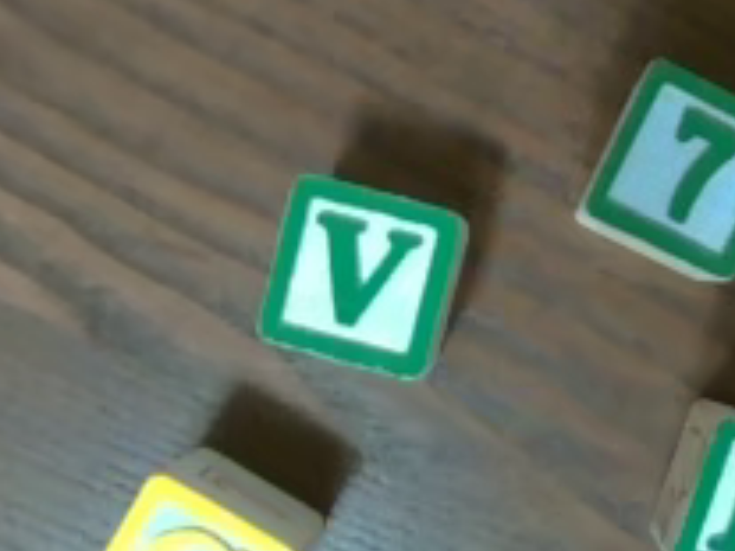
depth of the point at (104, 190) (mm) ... 241
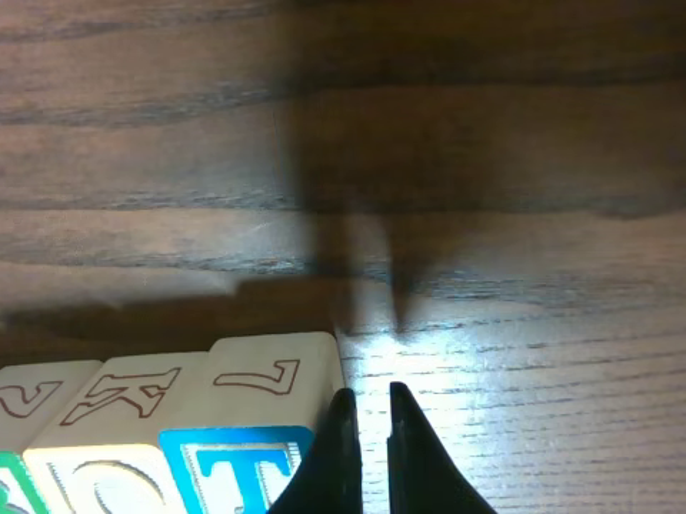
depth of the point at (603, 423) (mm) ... 110
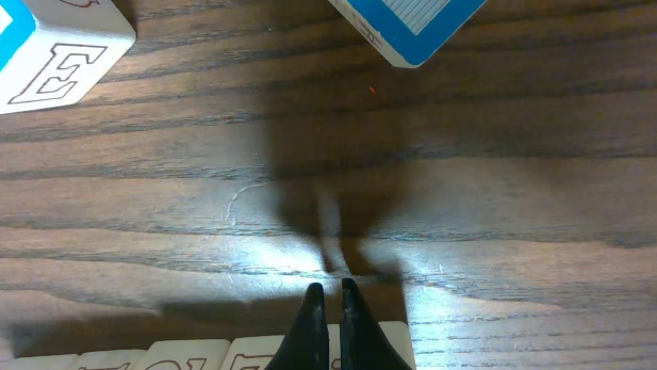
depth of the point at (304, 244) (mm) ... 105
